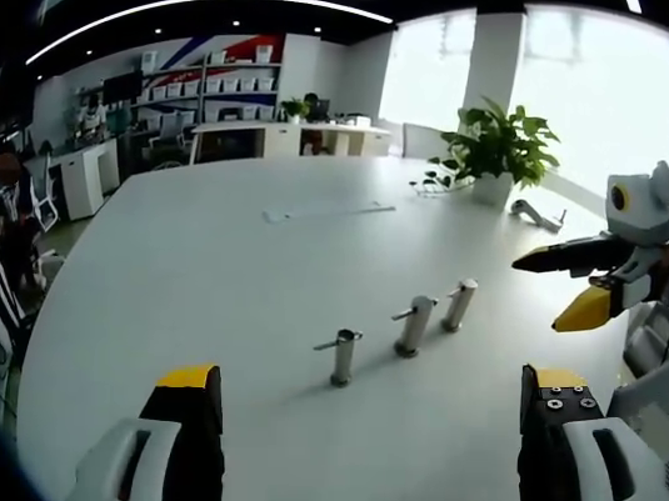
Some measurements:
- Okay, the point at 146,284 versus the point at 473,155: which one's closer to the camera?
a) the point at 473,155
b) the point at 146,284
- b
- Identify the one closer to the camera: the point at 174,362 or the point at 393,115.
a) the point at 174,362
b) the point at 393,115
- a
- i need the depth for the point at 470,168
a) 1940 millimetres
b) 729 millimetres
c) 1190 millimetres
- b
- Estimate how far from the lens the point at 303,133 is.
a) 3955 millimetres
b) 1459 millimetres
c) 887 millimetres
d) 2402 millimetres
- a
